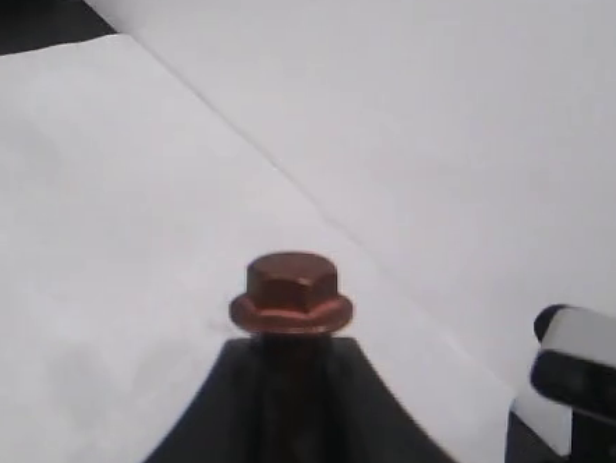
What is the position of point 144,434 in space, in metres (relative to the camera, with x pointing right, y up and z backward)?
(-0.102, -0.126, -0.434)

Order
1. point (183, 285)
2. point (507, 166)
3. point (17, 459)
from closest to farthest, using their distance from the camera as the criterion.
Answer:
point (17, 459), point (183, 285), point (507, 166)

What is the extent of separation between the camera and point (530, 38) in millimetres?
601

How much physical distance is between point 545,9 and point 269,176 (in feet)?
1.044

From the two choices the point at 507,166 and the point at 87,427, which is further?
the point at 507,166

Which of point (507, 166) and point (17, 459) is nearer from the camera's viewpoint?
point (17, 459)

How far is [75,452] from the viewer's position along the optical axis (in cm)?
39.8

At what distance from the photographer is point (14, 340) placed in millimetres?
419

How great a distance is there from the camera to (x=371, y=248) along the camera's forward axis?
733 millimetres

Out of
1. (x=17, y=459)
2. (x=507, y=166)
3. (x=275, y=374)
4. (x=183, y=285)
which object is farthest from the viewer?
(x=507, y=166)

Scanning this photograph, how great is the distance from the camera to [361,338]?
64.0 cm

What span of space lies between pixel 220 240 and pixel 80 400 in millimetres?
224

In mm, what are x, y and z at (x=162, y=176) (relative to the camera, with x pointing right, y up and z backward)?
(-134, 51, -625)

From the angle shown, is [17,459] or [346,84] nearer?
[17,459]

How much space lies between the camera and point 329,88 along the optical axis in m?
0.691

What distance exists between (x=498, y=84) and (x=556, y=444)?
368 mm

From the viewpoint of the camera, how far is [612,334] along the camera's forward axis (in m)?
0.228

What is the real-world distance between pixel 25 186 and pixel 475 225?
1.354 feet

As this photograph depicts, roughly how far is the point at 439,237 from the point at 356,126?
0.140m

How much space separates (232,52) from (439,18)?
222 millimetres

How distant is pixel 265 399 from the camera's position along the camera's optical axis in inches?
4.25

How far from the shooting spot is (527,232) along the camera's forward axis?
66.2 cm

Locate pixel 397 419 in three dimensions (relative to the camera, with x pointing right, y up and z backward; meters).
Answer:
(0.011, -0.024, -0.090)
